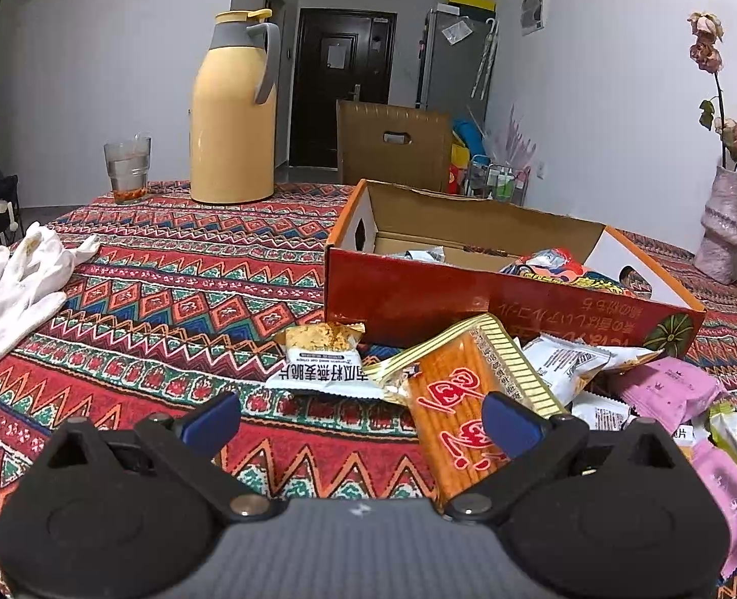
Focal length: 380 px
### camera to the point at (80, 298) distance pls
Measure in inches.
Approximately 10.8 in.

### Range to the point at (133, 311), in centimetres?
About 27.0 cm.

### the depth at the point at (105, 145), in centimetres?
Around 47.8 cm.

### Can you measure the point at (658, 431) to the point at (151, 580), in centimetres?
About 11.9 cm.

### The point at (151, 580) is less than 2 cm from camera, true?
no

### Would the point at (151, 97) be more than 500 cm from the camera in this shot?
no

